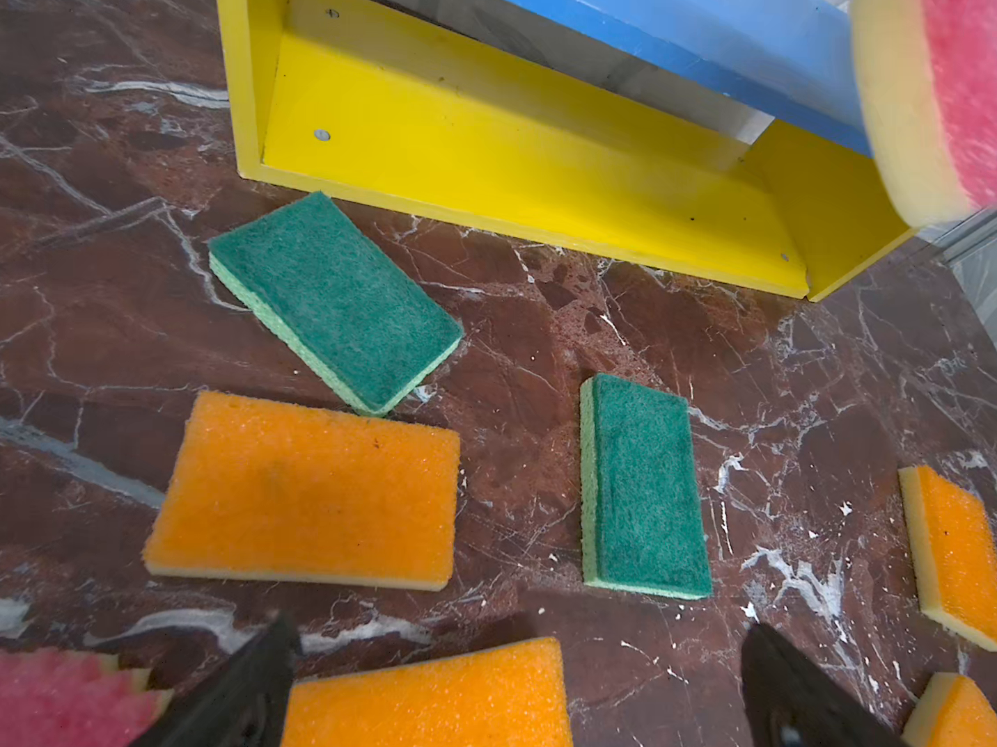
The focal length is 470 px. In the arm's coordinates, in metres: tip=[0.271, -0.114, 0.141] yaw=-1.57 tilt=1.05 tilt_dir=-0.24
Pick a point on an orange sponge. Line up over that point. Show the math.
Orange sponge: at (429, 729)
Going straight down, the gripper lands at: (396, 671)
Offset right in the picture ≈ 0.015 m
Offset up in the picture ≈ -0.019 m
Picture right, in the arm's axes = (cos(yaw), sin(yaw)) = (cos(-1.57), sin(-1.57)) = (0.001, -1.000)
Picture up, in the arm's axes = (-sin(yaw), cos(yaw)) = (1.000, 0.001)
Move = offset right · picture right + offset up · picture up = 0.015 · (0.001, -1.000) + (-0.019) · (1.000, 0.001) = (-0.019, -0.015) m
New position = tip + move = (0.271, -0.114) + (-0.019, -0.015) = (0.252, -0.129) m
Length of the move = √((-0.019)² + (-0.015)²) = 0.024 m
Lined up before moving (within 0.02 m)? 0.024 ≥ 0.02, so no
